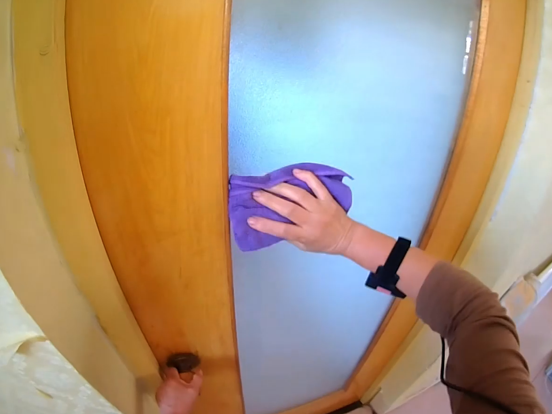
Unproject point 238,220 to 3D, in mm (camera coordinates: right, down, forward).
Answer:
(-46, 16, 351)

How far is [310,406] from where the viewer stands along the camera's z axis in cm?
101.0

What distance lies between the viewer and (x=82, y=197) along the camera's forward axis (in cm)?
27.2

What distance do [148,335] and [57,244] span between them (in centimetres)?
25.6

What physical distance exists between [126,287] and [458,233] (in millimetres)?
734

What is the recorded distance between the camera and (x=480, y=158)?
1.655ft

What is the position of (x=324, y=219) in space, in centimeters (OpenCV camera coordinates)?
(6.3, 1.6, 37.2)

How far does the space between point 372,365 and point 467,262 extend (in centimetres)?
69.7

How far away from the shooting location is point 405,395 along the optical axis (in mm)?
1071

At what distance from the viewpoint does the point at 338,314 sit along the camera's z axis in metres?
0.984

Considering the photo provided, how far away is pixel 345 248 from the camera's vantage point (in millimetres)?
396

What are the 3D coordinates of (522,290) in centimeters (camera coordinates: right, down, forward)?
(85.6, 27.1, 69.8)

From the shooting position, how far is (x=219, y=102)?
29.0 centimetres

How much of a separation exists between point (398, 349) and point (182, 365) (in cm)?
90.5

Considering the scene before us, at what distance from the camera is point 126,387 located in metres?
0.377

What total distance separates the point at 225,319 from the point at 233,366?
0.185 meters

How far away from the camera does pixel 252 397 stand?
135.6 centimetres
